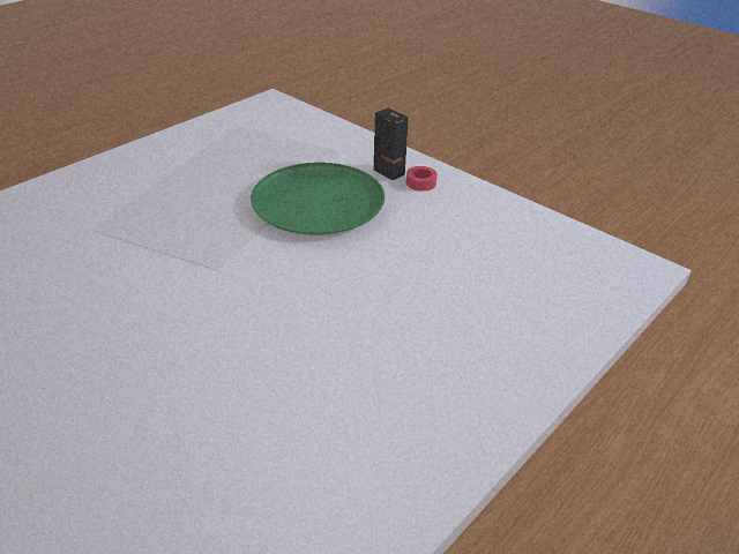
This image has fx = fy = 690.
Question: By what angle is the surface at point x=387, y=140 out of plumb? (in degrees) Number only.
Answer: 0

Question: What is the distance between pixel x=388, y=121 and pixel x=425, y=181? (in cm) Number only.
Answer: 11.5

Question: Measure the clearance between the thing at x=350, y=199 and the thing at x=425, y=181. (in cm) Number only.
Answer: 5.2

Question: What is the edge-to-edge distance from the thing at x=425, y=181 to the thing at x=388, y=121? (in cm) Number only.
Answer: 1.1

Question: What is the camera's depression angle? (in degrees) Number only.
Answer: 38

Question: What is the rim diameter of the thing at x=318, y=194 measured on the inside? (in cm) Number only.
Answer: 20.7

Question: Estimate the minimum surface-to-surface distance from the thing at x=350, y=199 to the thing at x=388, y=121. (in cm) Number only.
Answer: 3.5

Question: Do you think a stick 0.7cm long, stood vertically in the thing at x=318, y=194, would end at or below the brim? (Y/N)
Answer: Y

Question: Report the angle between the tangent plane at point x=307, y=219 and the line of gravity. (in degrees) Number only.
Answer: 90

